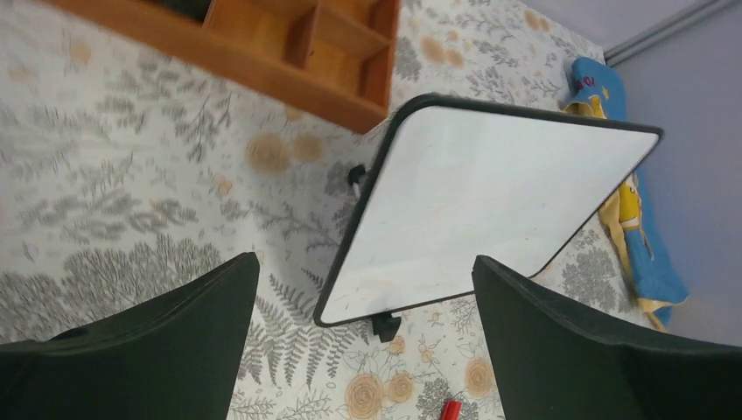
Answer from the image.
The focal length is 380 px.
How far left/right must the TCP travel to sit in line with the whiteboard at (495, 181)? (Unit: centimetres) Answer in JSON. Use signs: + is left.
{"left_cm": -9.0}
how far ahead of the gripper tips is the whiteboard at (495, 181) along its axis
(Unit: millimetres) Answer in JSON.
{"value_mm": 108}
